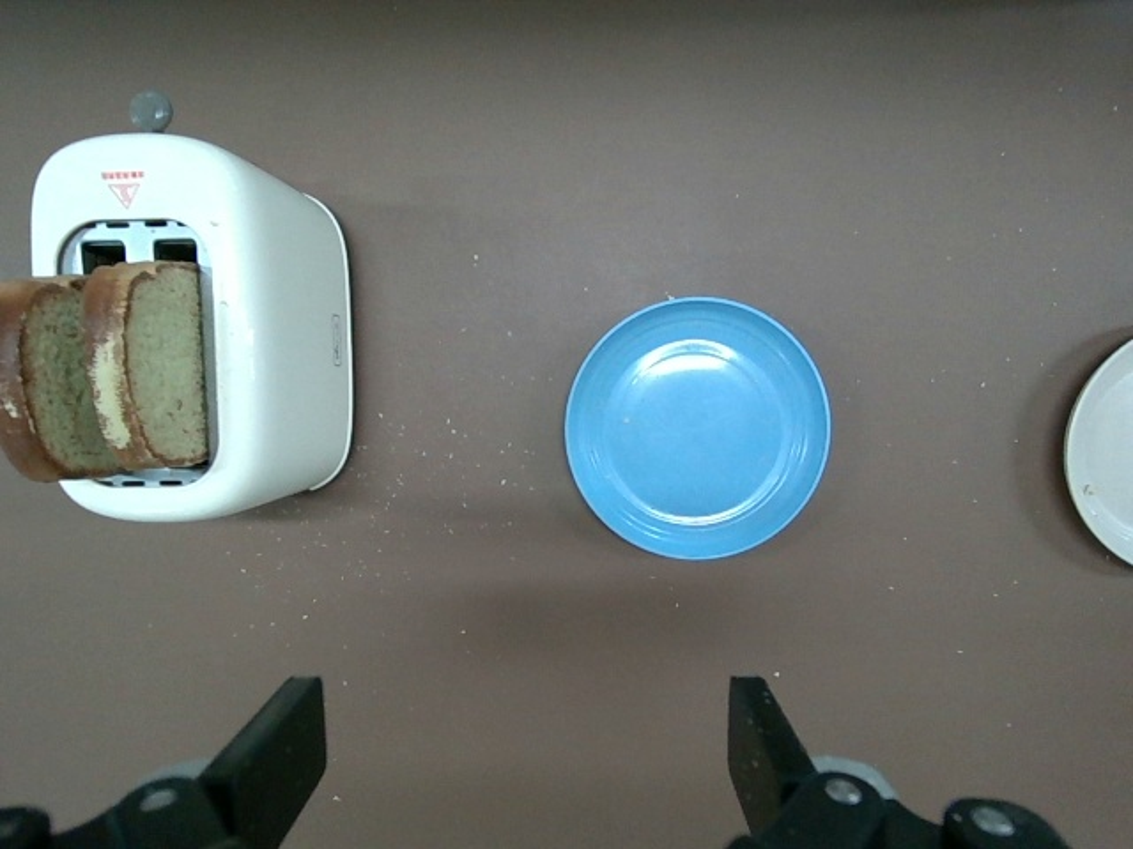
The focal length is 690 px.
Toward the bread slice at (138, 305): must the blue plate at (698, 407) shift left or right in the frame?
Answer:
Left.
The bread slice stays put; to reach it, must the blue plate at (698, 407) move farther from the camera or closer to it?
Answer:
Closer.
In terms of width, is the blue plate at (698, 407) smaller than 30 centimeters? Return a boolean.
Answer:
True
